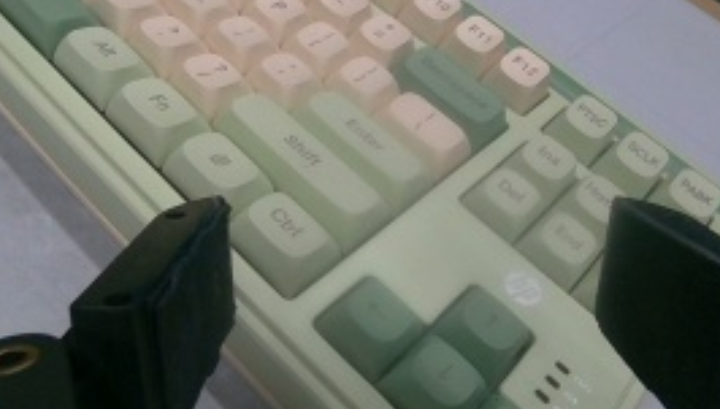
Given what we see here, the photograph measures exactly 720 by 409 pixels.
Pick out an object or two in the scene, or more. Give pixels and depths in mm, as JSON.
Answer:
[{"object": "keyboard", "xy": [244, 44], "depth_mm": 170}]

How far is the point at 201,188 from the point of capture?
140 mm

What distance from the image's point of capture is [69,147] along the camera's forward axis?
147 mm

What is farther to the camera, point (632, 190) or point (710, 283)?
point (632, 190)

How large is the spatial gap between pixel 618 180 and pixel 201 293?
142 mm

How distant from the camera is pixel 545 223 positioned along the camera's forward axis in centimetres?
15.7

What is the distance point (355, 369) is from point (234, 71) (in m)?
0.088

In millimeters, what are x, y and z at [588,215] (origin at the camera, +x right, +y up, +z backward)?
(63, -3, -161)

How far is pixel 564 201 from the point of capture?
0.546ft

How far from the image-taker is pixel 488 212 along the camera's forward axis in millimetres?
158

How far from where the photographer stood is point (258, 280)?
0.133 m

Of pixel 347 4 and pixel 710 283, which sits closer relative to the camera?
pixel 710 283

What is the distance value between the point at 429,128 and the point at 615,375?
0.080 metres

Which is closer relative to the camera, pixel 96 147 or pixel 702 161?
pixel 96 147

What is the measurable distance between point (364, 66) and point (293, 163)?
4.8 centimetres

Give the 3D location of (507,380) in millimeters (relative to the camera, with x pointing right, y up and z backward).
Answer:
(34, -40, -132)

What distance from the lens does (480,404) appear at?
12.4 cm

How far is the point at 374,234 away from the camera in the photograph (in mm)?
148
